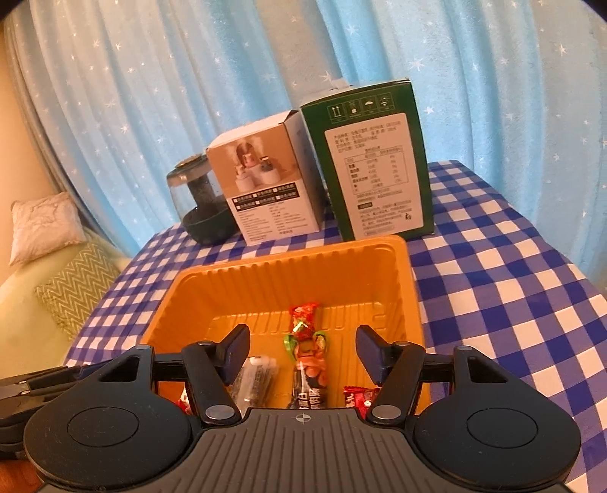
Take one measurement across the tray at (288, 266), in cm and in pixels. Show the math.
Physical size ≈ 14.0 cm
Edges: (268, 255), (290, 388)
Size in the image = √((290 − 268)² + (388 − 255)²) = 135 px
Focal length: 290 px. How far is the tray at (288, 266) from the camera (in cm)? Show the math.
Distance = focal length × physical size / size in the image = 290 × 14.0 / 135 = 30.1 cm
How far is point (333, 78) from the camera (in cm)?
48.3
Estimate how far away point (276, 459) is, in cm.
4.3
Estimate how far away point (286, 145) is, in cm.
38.1
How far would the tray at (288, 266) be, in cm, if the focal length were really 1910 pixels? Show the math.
Distance = focal length × physical size / size in the image = 1910 × 14.0 / 135 = 198.1 cm
